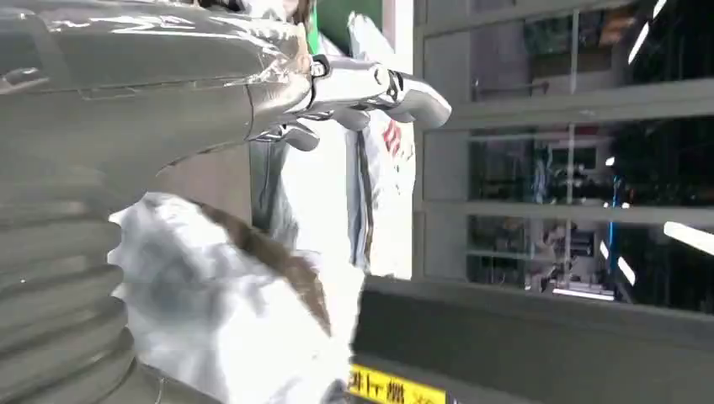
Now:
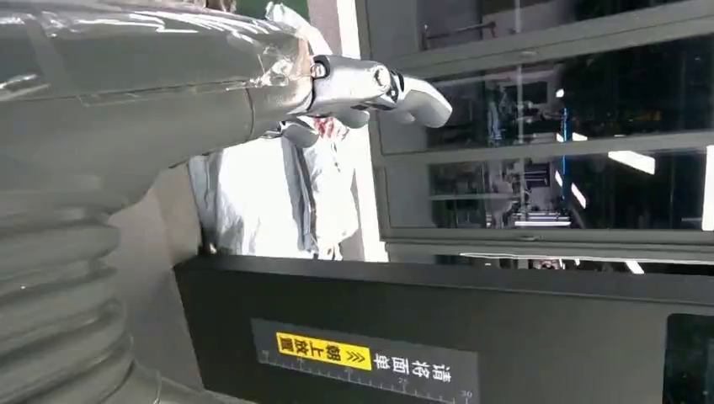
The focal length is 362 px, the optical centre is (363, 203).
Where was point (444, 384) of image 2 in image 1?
out of view
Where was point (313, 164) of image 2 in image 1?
[376, 181]
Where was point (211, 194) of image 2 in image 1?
[269, 196]
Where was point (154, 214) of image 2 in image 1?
[210, 202]
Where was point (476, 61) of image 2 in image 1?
[529, 117]
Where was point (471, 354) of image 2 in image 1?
out of view
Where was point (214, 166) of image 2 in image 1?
[277, 164]
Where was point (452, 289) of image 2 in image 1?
[574, 327]
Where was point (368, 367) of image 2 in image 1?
out of view
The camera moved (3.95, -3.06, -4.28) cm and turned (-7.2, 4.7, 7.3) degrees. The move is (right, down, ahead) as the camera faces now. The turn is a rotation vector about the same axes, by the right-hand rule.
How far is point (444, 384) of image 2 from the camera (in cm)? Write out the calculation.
In image 1: out of view, so can't triangulate
Depth ≈ 26.2 cm
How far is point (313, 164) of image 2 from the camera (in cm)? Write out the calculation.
In image 1: (376, 181)
Lens distortion: small
With the camera's turn undone = (376, 181) rotated by (7.2, -4.7, -7.3) degrees = (340, 135)
Parallax in y = 135 - 164 = -29 px
Pixels from centre = 135 - 203 = -68 px
Depth = (focal length * move down - pixels from centre * move ahead) / parallax = (362 * (-3.06) - (-68) * (-4.28)) / (-29) = (-1107.72 - 291.04) / (-29) = -1398.76 / (-29) = 48.2 cm
